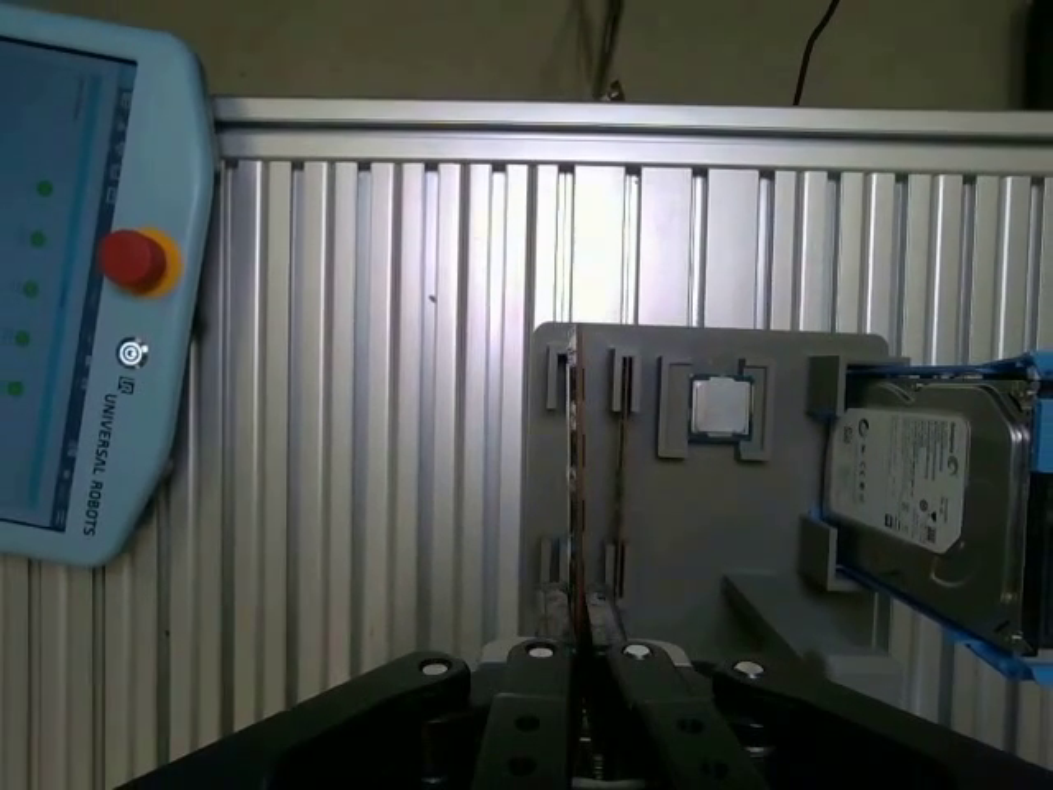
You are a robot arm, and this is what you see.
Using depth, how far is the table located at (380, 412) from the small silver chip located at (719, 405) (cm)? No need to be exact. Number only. 20
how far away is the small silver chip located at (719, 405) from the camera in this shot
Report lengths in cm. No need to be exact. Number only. 37
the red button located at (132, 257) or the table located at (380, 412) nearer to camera red button
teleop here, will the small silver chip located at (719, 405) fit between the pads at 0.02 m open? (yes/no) no
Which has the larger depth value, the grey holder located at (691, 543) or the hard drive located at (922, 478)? grey holder
